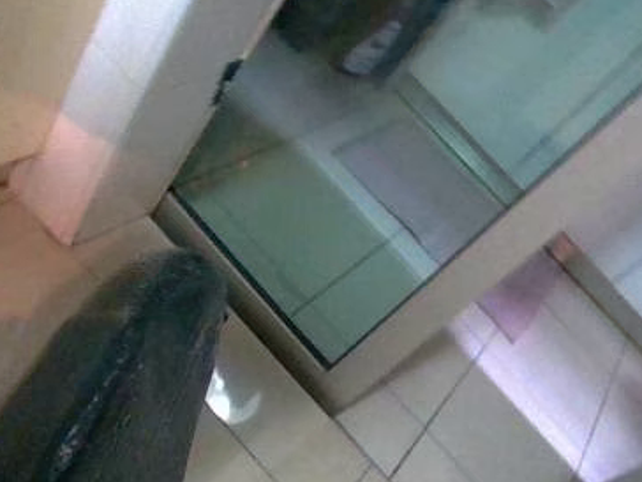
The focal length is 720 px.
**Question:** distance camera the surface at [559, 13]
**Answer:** Approximately 90.7 cm.

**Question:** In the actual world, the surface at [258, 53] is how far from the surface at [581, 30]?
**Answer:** About 50.1 cm apart.

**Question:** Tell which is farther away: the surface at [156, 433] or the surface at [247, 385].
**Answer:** It would be the surface at [247, 385].

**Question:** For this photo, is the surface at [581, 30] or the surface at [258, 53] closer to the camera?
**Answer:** The surface at [581, 30] is nearer the lens.

